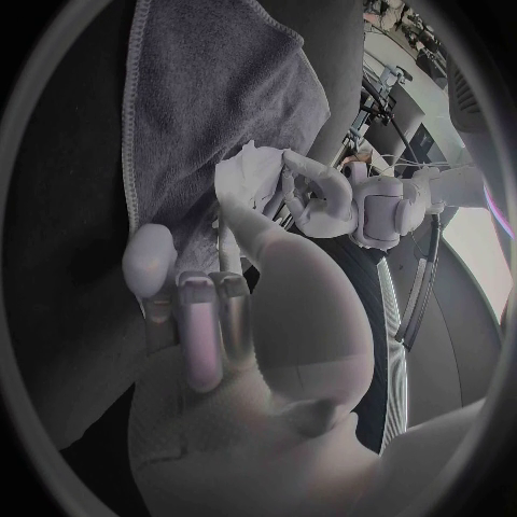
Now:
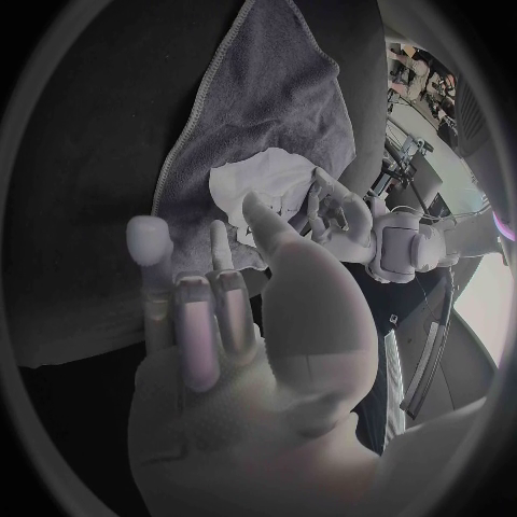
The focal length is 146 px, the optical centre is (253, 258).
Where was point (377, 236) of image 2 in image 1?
[359, 207]
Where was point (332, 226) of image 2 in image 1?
[310, 203]
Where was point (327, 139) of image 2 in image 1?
[296, 115]
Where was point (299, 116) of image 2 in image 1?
[257, 116]
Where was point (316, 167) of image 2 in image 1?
[284, 151]
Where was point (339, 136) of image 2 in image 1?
[310, 105]
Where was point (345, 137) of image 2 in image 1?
[316, 103]
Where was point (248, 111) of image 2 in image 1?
[190, 152]
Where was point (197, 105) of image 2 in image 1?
[130, 198]
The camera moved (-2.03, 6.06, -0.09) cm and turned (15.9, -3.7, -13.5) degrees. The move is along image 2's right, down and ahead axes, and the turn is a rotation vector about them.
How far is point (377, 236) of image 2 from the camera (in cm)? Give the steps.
In image 1: (359, 207)
Lens distortion: too large to triangulate
Estimated depth ≈ 20.3 cm
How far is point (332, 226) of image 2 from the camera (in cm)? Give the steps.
In image 1: (310, 203)
Lens distortion: too large to triangulate
Estimated depth ≈ 23.1 cm
